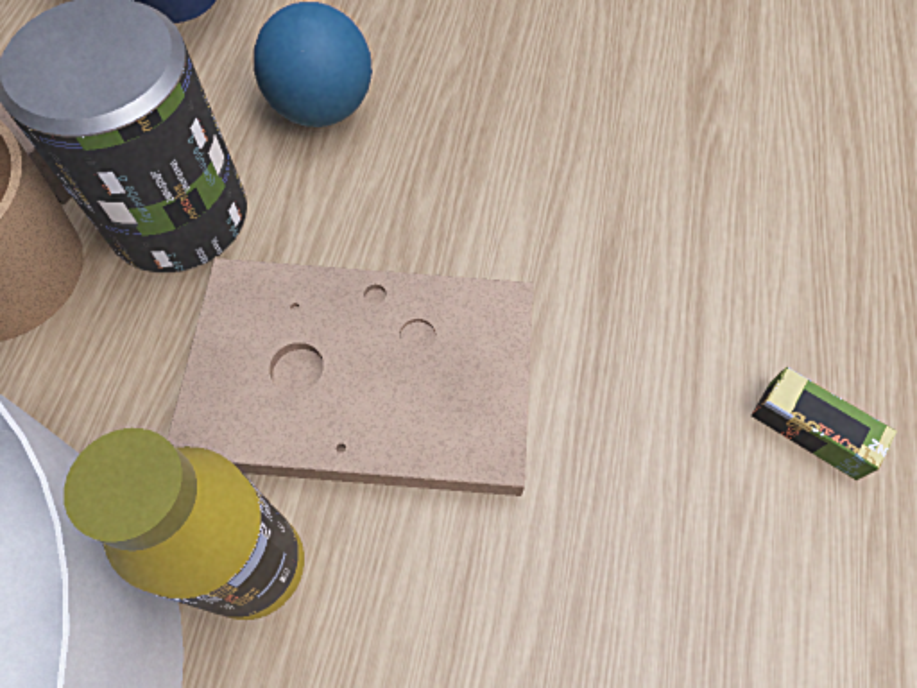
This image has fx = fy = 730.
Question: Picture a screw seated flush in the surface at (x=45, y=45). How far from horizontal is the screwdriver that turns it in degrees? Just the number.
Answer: 90

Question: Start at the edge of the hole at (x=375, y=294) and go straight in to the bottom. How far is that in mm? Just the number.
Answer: 5

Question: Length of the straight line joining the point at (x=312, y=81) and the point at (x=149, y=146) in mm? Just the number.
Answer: 104

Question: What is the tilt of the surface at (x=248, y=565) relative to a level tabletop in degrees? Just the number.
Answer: 90

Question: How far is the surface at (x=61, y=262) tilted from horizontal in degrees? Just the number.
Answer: 84

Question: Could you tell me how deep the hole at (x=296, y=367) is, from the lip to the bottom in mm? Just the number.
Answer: 7

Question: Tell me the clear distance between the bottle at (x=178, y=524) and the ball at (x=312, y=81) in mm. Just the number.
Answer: 201

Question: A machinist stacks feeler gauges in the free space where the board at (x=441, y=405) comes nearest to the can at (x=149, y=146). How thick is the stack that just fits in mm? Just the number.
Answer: 9

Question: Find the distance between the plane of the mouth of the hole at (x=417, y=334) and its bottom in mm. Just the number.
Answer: 3

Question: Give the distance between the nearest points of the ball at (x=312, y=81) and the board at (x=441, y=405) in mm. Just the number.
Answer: 85

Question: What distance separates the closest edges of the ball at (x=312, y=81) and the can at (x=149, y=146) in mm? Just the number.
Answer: 36

